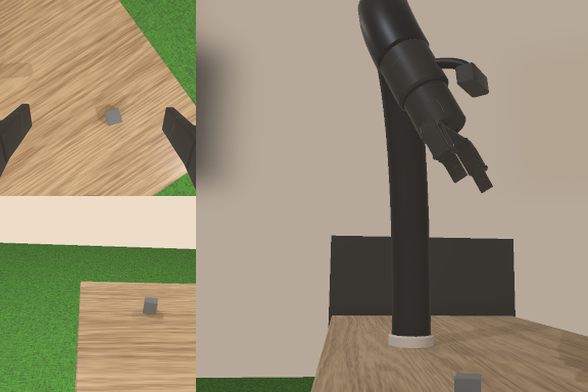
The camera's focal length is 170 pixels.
Quick one: how much further out is pixel column 169, row 38 than the cube near column 113, row 117, in cm?
Estimated 97.5 centimetres.
Find the depth of pixel column 60, row 97. [cm]
Maybe 37.0 centimetres.
Work out how far pixel column 184, row 95 is from the camera's viewpoint. [cm]
36.7 centimetres.
What is the Euclidean distance between pixel column 30, row 18 and the cube near column 113, row 117, in cm?
Roughly 29.0 centimetres.
